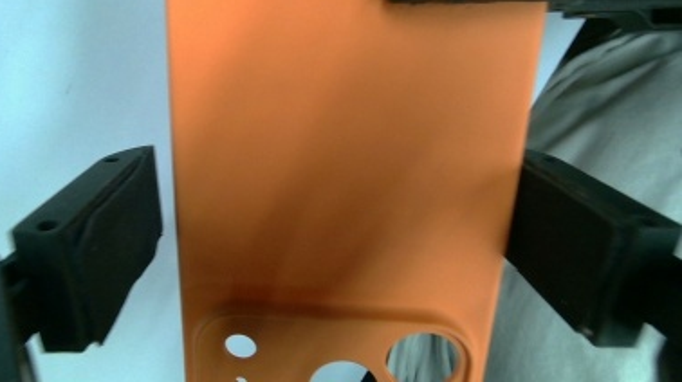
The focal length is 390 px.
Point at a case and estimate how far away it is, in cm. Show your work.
Position in the image: (350, 157)
Edge pixels: (175, 165), (518, 165)
Size in the image = 518 - 175 = 343 px
Real size ≈ 6.9 cm
Distance = focal length * real size / size in the image = 390 * 6.9 / 343 = 7.8 cm
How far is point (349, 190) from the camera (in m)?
0.08
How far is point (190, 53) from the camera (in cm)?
7.5
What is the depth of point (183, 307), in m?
0.09
